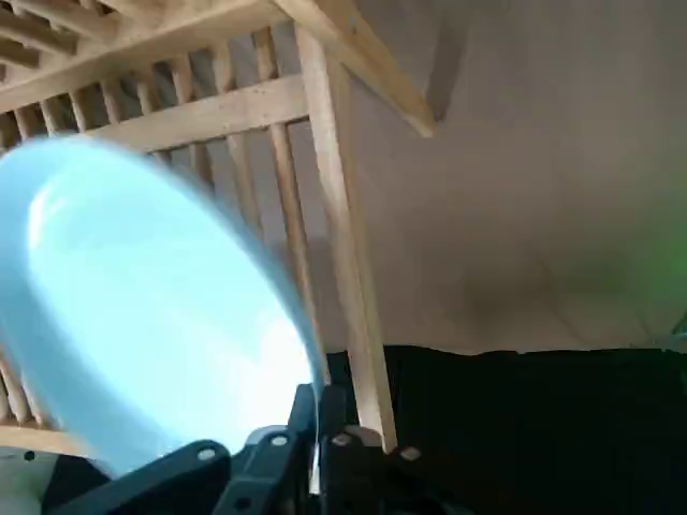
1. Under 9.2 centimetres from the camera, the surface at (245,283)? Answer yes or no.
no
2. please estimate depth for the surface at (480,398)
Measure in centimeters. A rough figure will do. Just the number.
62
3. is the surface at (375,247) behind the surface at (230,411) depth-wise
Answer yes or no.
yes
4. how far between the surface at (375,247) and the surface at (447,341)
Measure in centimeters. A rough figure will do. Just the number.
25
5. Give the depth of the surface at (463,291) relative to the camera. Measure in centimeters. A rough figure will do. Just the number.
53
